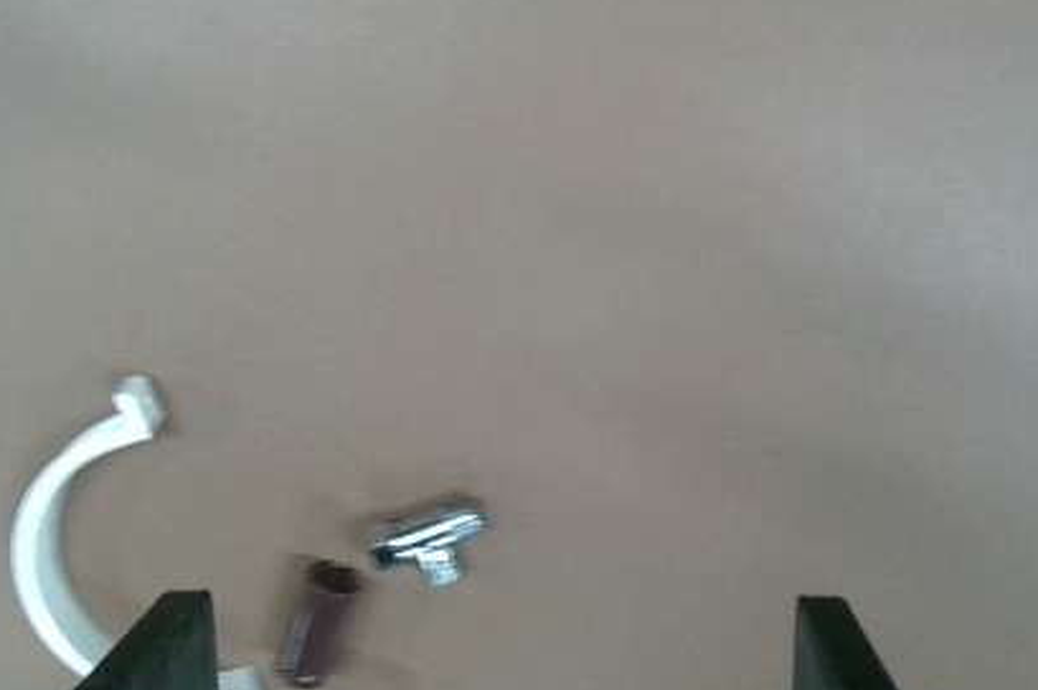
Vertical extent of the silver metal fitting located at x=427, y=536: 0.020 m
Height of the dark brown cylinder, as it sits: 0.027 m
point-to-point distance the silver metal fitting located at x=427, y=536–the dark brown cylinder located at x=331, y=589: 0.058 m
